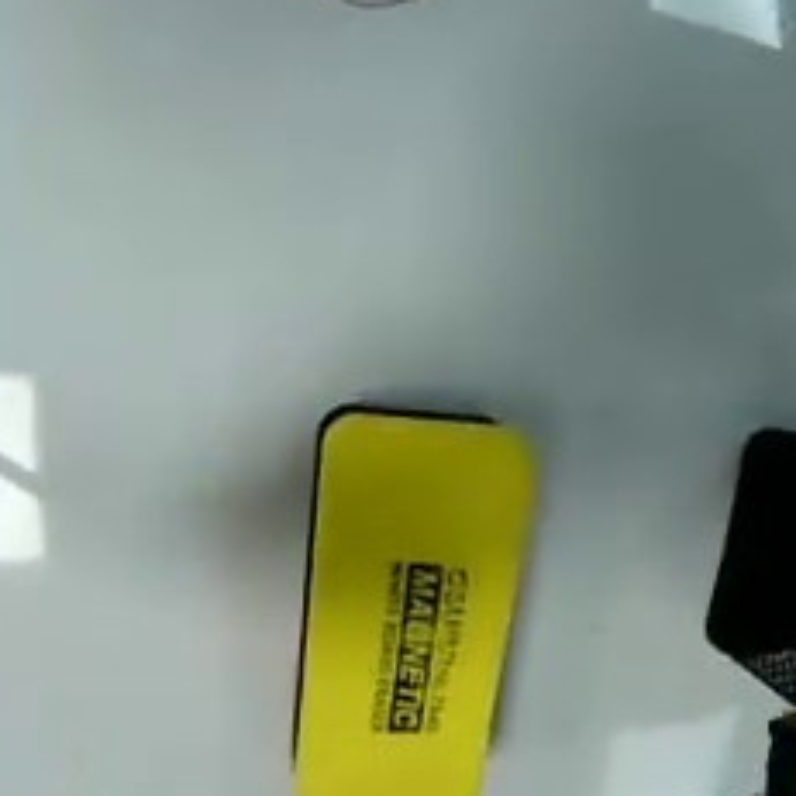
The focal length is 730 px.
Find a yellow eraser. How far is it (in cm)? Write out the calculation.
Pixel: (422, 508)
Opposite edges: (308, 613), (507, 629)
Apparent size = sqrt((507 - 308)^2 + (629 - 613)^2) = 200 px
Physical size ≈ 4.8 cm
Distance = focal length * physical size / apparent size = 730 * 4.8 / 200 = 17.5 cm
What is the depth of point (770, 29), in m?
0.186
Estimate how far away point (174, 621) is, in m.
0.186
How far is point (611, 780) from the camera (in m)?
0.210
